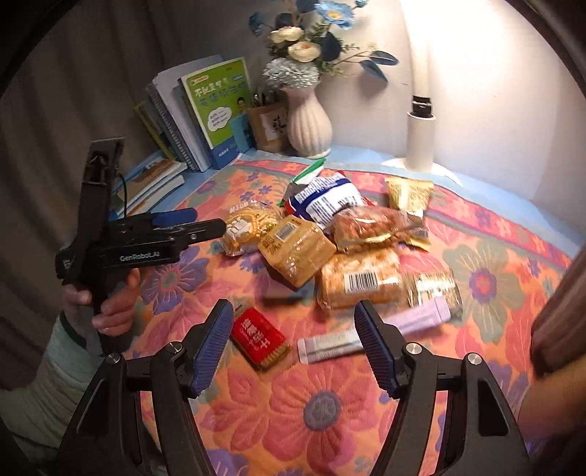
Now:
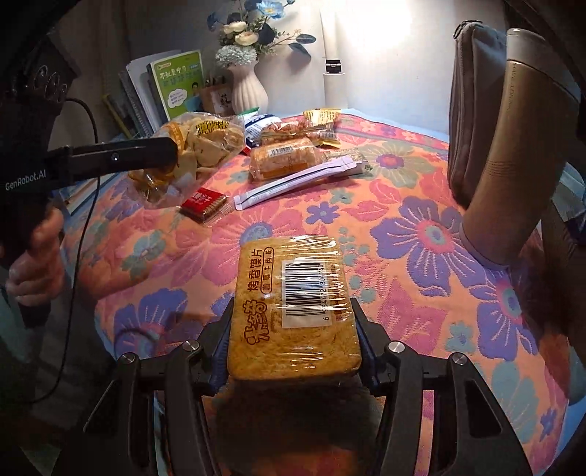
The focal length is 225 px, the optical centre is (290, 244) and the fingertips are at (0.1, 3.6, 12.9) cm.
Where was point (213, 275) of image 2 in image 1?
[274, 449]
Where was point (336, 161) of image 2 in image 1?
[428, 306]
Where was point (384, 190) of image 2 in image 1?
[470, 347]
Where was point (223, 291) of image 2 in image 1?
[286, 467]
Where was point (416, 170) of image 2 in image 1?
[506, 303]
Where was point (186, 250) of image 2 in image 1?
[243, 408]
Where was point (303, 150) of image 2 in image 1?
[389, 286]
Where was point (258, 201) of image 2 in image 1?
[328, 356]
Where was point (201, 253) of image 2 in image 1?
[260, 419]
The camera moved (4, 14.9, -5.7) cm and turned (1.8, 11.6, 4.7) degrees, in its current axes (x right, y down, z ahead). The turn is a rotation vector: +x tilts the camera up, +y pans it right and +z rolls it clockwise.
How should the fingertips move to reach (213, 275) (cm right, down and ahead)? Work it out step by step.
Same point in image 1: (274, 449)
Lens distortion: too large to triangulate
Estimated depth: about 17.5 cm
Right of the camera: about -6.3 cm
Down from the camera: about 2.5 cm
Offset = (right, down, depth) - fingertips = (-6.3, 2.5, 17.5) - (0.1, 3.6, 12.9) = (-6.4, -1.1, 4.6) cm
Between the fingers? no
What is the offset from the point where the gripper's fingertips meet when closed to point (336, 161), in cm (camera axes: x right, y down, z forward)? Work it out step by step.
Same point in image 1: (428, 306)
Lens distortion: too large to triangulate
Estimated depth: about 24.2 cm
Right of the camera: about 5.2 cm
Down from the camera: about -9.5 cm
Offset = (right, down, depth) - fingertips = (5.2, -9.5, 24.2) - (0.1, 3.6, 12.9) = (5.1, -13.1, 11.3) cm
Between the fingers? no
